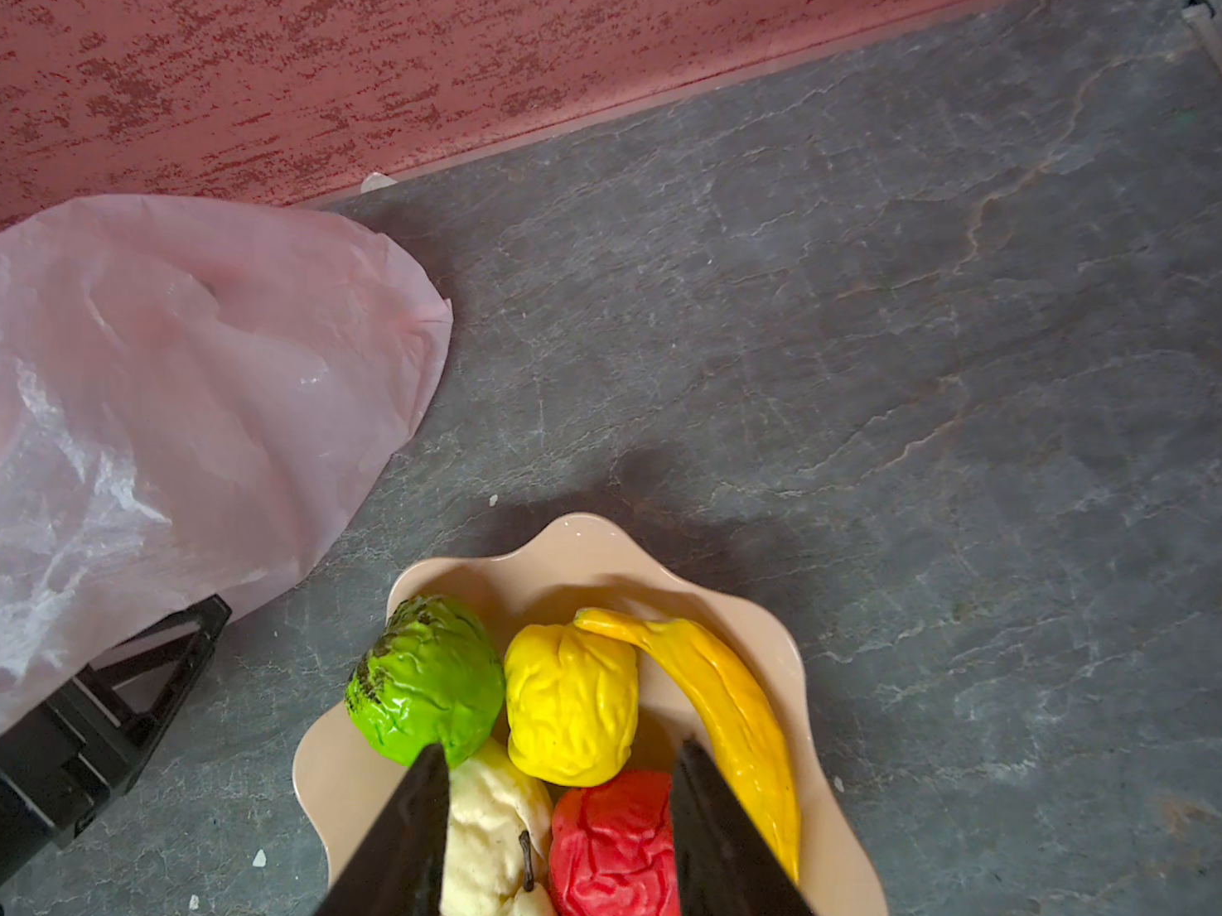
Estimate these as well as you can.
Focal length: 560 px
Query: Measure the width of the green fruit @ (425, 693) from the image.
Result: 6 cm
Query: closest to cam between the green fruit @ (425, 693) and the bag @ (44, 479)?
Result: The bag
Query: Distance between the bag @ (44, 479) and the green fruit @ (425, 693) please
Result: 15 cm
